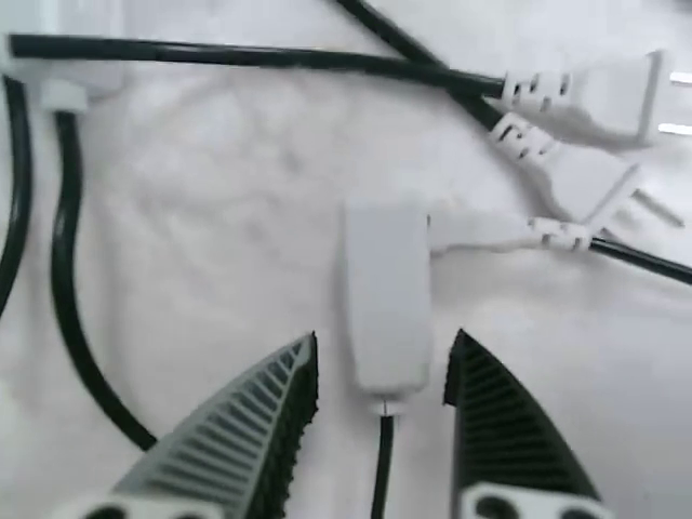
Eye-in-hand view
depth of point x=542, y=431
89 millimeters
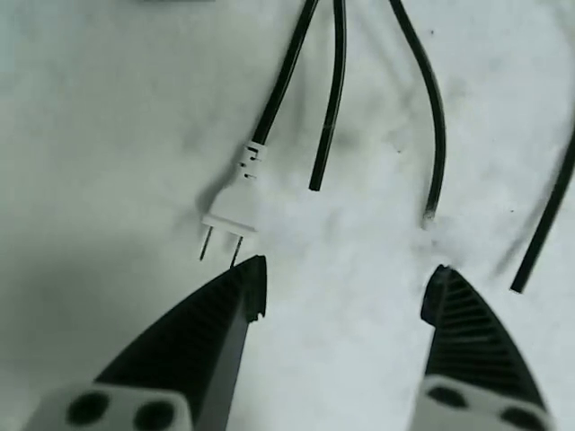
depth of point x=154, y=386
80 millimeters
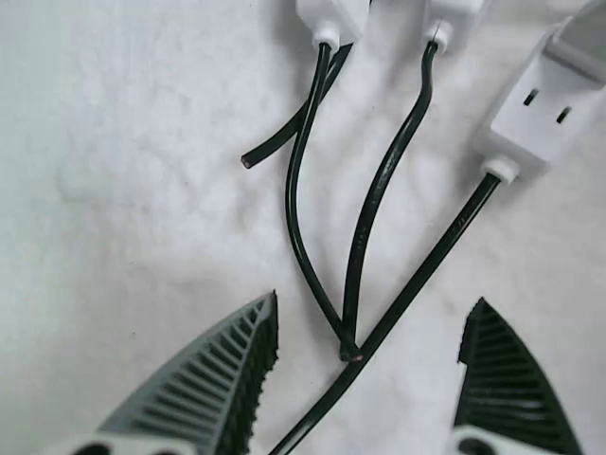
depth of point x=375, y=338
146 millimeters
